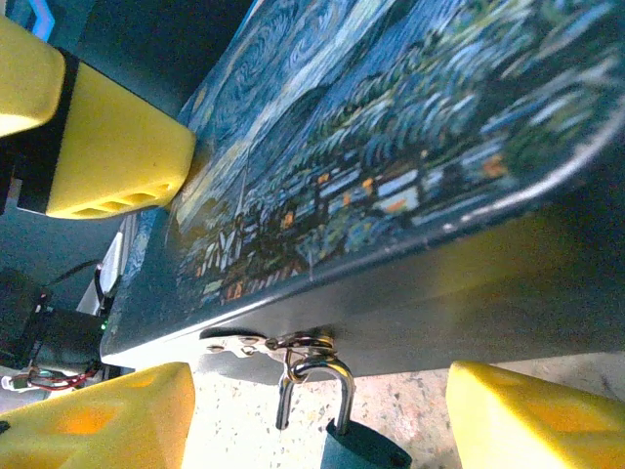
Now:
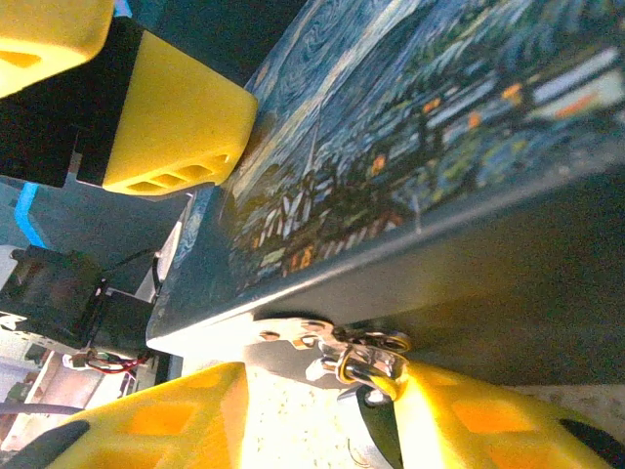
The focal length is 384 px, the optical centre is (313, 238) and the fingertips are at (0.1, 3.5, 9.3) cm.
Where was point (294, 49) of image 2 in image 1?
[228, 82]
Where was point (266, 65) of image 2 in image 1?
[203, 90]
